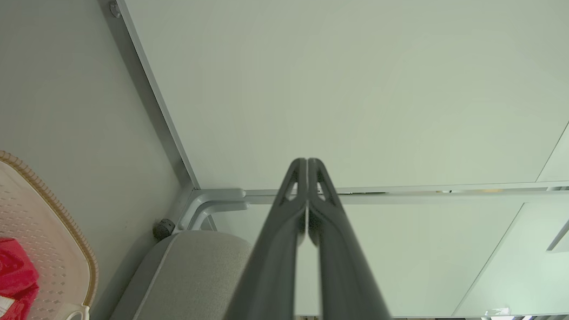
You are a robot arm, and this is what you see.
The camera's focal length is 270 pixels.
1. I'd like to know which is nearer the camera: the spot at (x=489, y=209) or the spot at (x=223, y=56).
the spot at (x=223, y=56)
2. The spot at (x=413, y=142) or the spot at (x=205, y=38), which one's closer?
the spot at (x=205, y=38)
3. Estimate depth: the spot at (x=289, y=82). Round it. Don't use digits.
sixty-eight centimetres
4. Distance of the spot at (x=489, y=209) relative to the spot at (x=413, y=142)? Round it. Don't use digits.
forty-one centimetres
